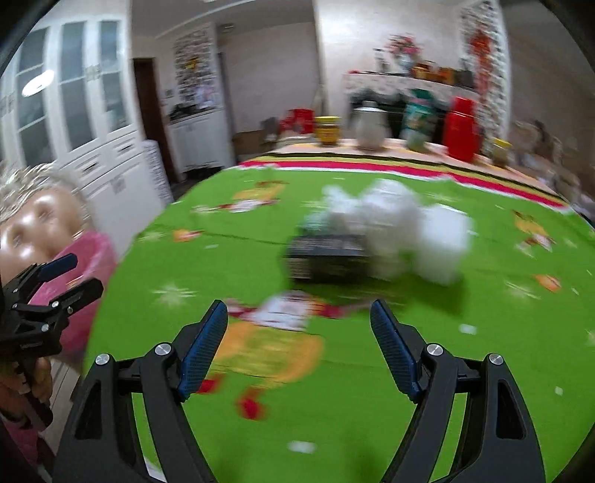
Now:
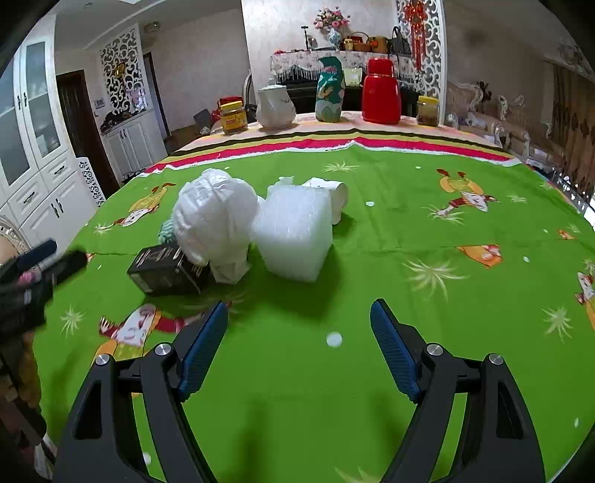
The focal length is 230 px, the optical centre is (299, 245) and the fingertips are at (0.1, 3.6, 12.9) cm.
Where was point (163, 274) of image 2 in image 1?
[341, 262]
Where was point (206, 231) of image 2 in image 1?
[399, 231]
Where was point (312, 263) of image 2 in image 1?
[450, 271]
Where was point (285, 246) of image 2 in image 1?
[438, 255]
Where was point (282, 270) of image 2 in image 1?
[429, 274]
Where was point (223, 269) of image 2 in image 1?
[387, 266]
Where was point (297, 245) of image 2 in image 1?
[446, 256]
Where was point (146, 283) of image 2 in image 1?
[309, 269]
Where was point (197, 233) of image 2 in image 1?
[394, 231]
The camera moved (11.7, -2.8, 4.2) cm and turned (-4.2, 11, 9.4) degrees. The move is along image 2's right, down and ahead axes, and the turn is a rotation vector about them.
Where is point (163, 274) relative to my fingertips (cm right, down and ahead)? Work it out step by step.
Match in image 1: (341, 262)
Lens distortion: too large to triangulate
Estimated depth ≈ 18.4 cm
Right of the camera ≈ -12.5 cm
Down from the camera ≈ 2.6 cm
From the fingertips = (right, down, depth) - fingertips = (-12.5, 2.6, 18.4) - (0.1, 3.6, 12.9) = (-12.6, -1.0, 5.5) cm
Would closing now pinch that exact spot? no
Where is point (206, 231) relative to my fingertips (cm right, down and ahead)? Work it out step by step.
Match in image 1: (399, 231)
Lens distortion: too large to triangulate
Estimated depth ≈ 16.7 cm
Right of the camera ≈ -7.1 cm
Down from the camera ≈ -1.1 cm
From the fingertips = (right, down, depth) - fingertips = (-7.1, -1.1, 16.7) - (0.1, 3.6, 12.9) = (-7.2, -4.7, 3.8) cm
Would closing now pinch that exact spot? no
